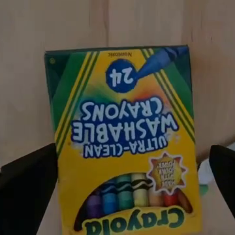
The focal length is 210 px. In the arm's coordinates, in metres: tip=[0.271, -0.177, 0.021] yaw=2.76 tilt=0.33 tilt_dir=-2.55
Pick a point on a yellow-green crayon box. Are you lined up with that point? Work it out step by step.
Yellow-green crayon box: pixel (128, 136)
Going straight down, the gripper lands at: (139, 155)
Offset right in the image ≈ -0.005 m
Offset up in the image ≈ 0.011 m
Image right, in the arm's axes = (cos(yaw), sin(yaw)) = (cos(2.76), sin(2.76)) = (-0.928, 0.372)
Image up, in the arm's axes = (-sin(yaw), cos(yaw)) = (-0.372, -0.928)
Move = offset right * image right + offset up * image up = -0.005 * (-0.928, 0.372) + 0.011 * (-0.372, -0.928) = (0.001, -0.012) m
Target = tip + move = (0.271, -0.177) + (0.001, -0.012) = (0.272, -0.189) m
Distance to move = sqrt(0.001^2 + (-0.012)^2) = 0.012 m
Lined up (within 0.02 m)? 0.012 < 0.02, so yes
